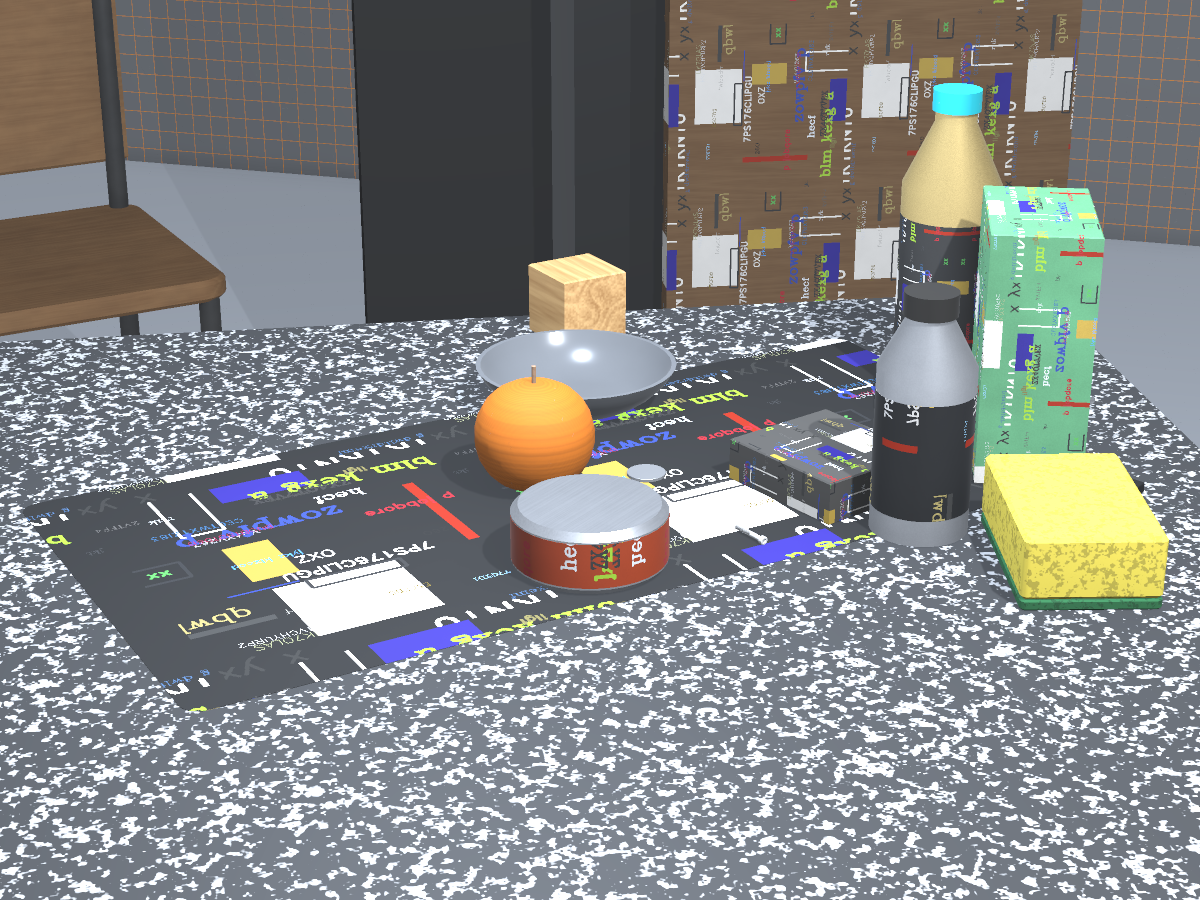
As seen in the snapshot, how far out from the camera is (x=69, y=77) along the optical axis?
3.128 m

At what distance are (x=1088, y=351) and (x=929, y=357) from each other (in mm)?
127

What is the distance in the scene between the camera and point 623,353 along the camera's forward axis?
143.0cm

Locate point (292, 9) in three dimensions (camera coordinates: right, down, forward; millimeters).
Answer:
(-689, -988, 4938)

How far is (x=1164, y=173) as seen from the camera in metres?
4.538

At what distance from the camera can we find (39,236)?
3.090m

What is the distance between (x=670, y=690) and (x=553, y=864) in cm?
15.8

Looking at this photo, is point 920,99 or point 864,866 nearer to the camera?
point 864,866

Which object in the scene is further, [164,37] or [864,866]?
[164,37]

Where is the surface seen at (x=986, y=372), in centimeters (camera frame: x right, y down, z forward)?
(22.0, -4.4, 125.3)

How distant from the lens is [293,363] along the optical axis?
57.72 inches

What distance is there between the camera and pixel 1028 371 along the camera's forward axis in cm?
125.0

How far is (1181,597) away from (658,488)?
0.303 meters

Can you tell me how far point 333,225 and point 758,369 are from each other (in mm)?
3355

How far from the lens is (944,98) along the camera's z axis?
133.8 centimetres

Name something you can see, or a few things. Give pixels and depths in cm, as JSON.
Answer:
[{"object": "cube", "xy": [577, 295], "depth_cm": 147.8}, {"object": "bottle", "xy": [924, 424], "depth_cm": 117.3}]

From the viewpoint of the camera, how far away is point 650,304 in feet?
10.257

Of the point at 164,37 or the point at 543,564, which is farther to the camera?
the point at 164,37
